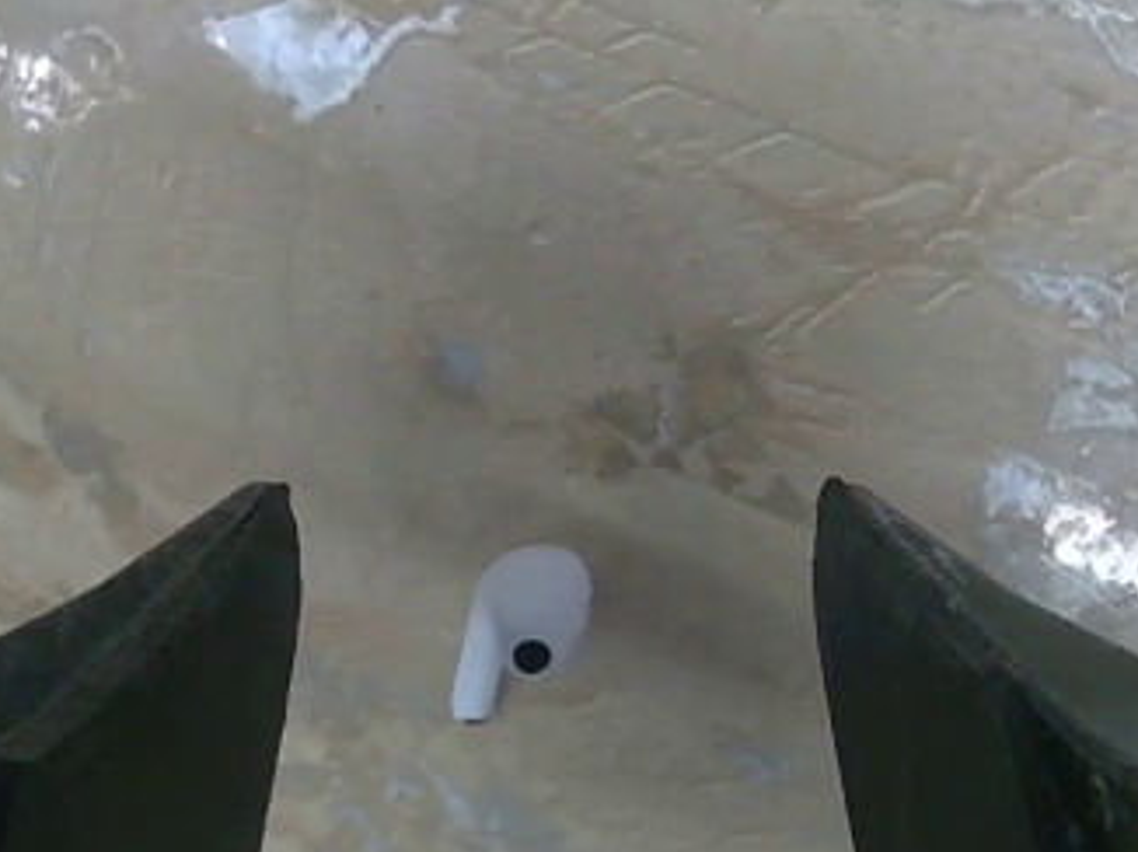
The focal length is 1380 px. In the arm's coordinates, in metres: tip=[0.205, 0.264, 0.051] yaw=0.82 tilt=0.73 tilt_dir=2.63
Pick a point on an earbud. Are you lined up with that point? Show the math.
Earbud: pixel (532, 591)
Where the gripper would land if lowered vertically: (616, 431)
Gap right in the picture ≈ -0.012 m
Gap up in the picture ≈ -0.024 m
Picture right, in the arm's axes = (cos(yaw), sin(yaw)) = (cos(0.82), sin(0.82)) = (0.682, 0.731)
Picture up, in the arm's axes = (-sin(yaw), cos(yaw)) = (-0.731, 0.682)
Move = gap right * picture right + gap up * picture up = -0.012 * (0.682, 0.731) + (-0.024) * (-0.731, 0.682) = (0.009, -0.025) m
New position = tip + move = (0.205, 0.264) + (0.009, -0.025) = (0.214, 0.239) m
Length of the move = sqrt(0.009^2 + (-0.025)^2) = 0.027 m
Lined up (within 0.02 m)? 0.027 >= 0.02, so no
